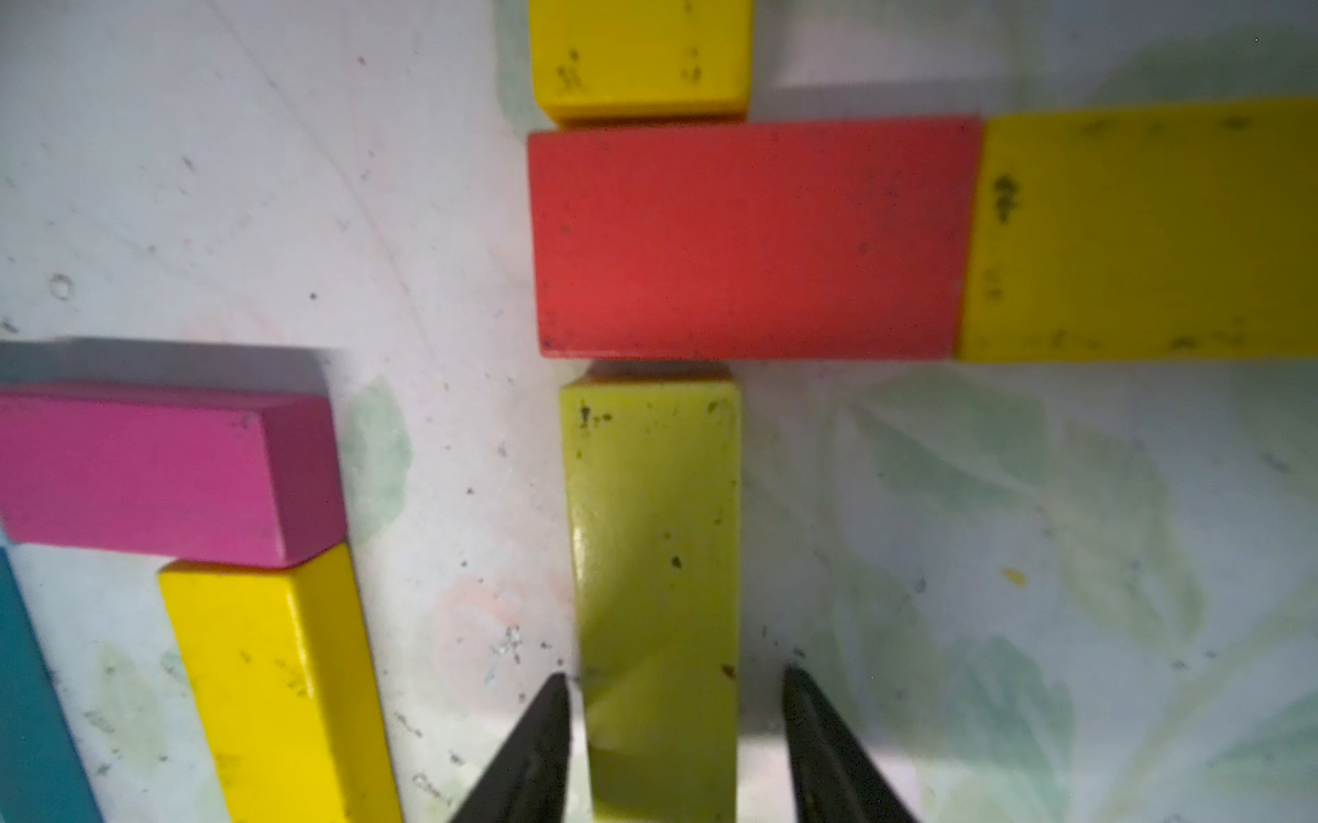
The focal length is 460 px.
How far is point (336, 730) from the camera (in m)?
0.098
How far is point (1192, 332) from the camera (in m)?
0.062
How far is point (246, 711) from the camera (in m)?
0.097
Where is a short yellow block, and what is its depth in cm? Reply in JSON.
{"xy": [652, 438], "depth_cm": 7.0}
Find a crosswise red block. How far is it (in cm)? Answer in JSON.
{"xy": [766, 241], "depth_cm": 6.5}
